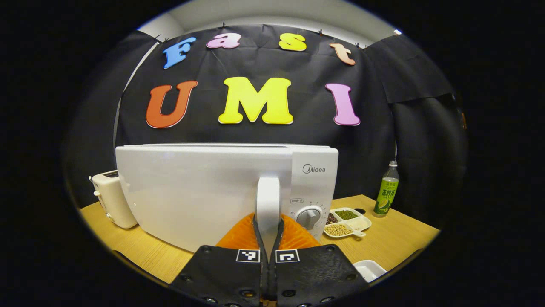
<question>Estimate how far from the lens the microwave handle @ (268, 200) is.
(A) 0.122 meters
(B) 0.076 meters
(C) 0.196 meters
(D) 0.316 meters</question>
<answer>A</answer>
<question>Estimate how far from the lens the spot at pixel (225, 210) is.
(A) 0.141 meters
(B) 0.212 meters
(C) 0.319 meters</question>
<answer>A</answer>
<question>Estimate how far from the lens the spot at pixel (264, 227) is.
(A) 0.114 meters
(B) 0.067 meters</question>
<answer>A</answer>
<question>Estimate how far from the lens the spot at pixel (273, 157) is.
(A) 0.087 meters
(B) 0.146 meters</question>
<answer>B</answer>
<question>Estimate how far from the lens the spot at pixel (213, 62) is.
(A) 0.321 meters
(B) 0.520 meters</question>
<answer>B</answer>
